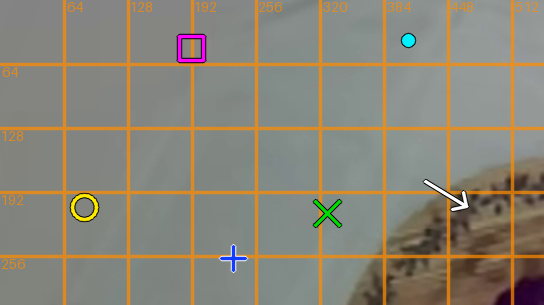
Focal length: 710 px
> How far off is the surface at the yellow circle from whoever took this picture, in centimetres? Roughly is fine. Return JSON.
{"answer_cm": 60}
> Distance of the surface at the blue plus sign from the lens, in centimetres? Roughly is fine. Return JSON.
{"answer_cm": 56}
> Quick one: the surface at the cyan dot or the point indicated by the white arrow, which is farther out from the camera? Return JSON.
{"answer": "surface at the cyan dot"}
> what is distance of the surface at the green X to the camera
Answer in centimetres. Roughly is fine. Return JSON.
{"answer_cm": 55}
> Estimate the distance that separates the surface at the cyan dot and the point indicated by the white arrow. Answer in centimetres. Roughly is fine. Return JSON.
{"answer_cm": 17}
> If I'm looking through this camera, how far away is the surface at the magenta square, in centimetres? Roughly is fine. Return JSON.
{"answer_cm": 65}
